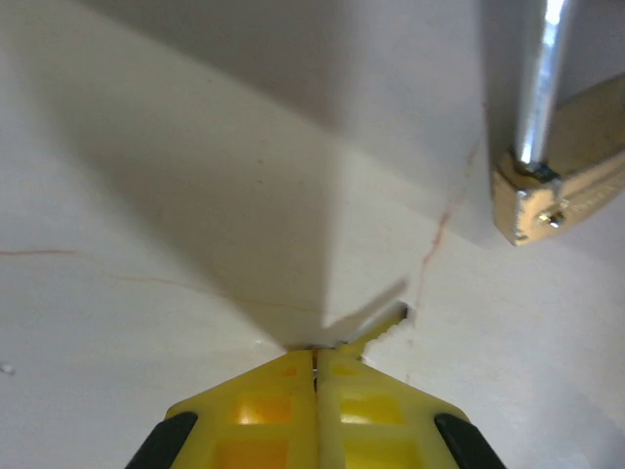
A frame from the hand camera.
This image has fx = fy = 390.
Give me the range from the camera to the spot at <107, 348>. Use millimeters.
85
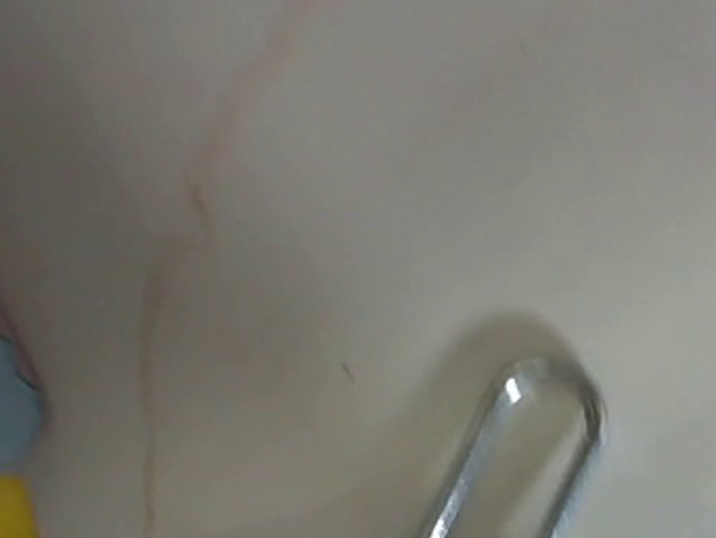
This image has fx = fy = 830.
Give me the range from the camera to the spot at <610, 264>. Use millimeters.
156
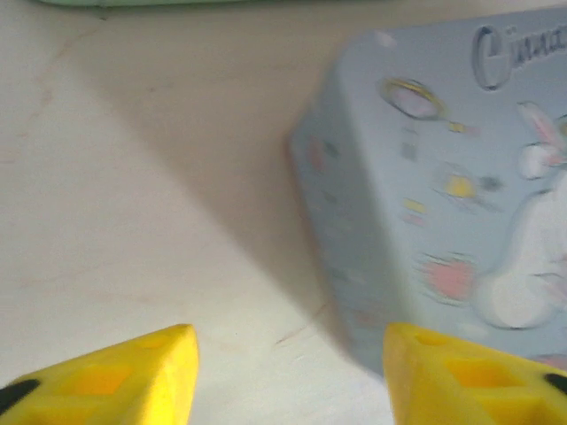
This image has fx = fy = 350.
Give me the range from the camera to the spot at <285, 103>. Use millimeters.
176
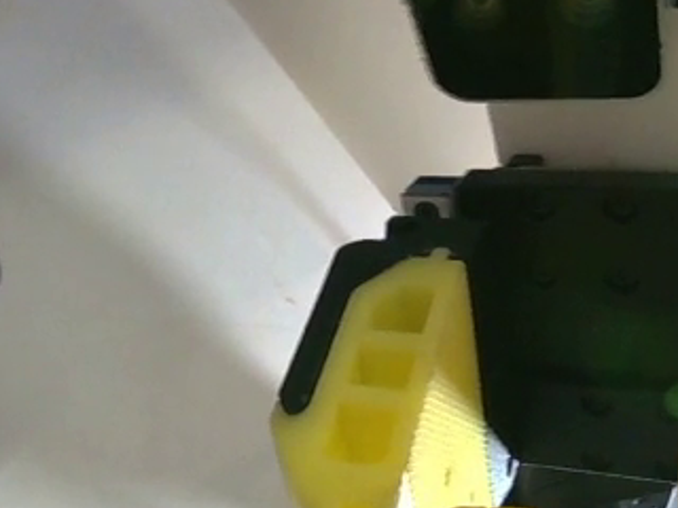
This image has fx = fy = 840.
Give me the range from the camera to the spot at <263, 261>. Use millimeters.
499
